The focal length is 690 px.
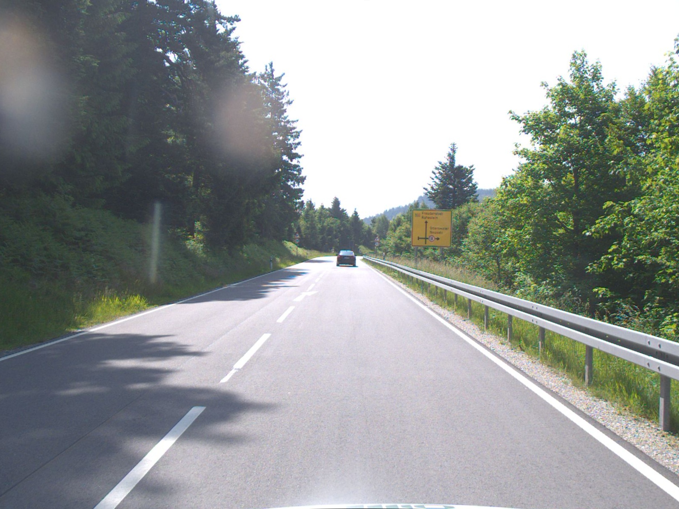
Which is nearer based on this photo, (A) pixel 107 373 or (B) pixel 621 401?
(B) pixel 621 401

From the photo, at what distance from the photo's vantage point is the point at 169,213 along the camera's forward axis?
119 feet

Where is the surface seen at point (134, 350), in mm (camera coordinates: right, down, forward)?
(-3094, 1379, 10502)

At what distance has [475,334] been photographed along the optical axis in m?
12.5

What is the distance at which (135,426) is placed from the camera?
593 centimetres

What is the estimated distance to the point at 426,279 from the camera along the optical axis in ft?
79.4

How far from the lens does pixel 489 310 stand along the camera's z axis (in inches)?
558

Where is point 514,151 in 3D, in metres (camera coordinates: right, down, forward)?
(7.39, -4.16, 28.62)

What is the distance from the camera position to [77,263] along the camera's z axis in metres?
20.7

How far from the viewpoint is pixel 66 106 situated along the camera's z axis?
21.5 metres

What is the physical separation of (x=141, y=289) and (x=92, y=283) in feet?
12.0

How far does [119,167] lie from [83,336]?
58.4 ft

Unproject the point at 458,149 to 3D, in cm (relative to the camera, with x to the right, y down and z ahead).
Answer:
(1268, -1071, 7284)

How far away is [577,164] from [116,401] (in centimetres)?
2088

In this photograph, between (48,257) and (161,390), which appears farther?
(48,257)

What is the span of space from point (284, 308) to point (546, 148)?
12507 millimetres

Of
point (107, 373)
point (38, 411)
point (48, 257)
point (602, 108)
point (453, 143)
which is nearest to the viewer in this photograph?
point (38, 411)

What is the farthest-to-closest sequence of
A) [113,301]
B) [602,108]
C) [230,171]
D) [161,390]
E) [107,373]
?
[230,171] → [602,108] → [113,301] → [107,373] → [161,390]

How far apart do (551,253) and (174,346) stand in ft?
71.5

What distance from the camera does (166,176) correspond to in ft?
131

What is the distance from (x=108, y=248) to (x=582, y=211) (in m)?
17.7

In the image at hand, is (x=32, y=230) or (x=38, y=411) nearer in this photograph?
(x=38, y=411)

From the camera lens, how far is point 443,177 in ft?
235
